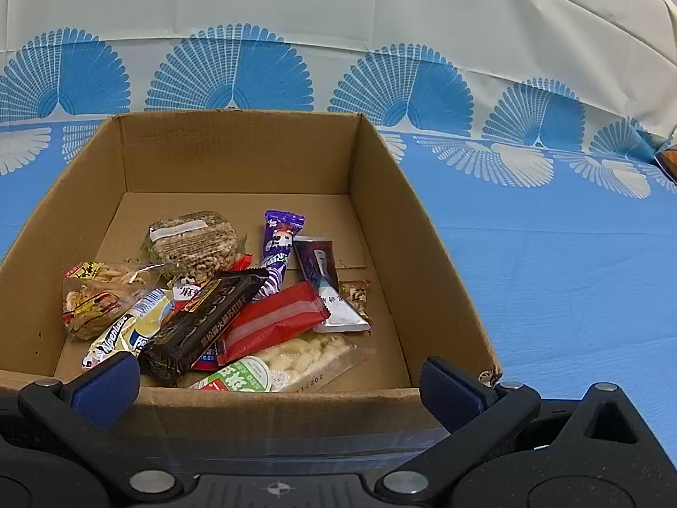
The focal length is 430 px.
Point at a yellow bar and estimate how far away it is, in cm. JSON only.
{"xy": [126, 334], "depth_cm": 28.5}
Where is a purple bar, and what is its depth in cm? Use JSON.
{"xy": [280, 248], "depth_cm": 37.6}
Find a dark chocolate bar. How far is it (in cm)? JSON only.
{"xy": [204, 325], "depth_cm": 28.6}
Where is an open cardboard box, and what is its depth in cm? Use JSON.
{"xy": [417, 245], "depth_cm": 29.4}
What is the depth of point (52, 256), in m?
0.299
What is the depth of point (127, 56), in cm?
61.4
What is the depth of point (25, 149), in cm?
63.1
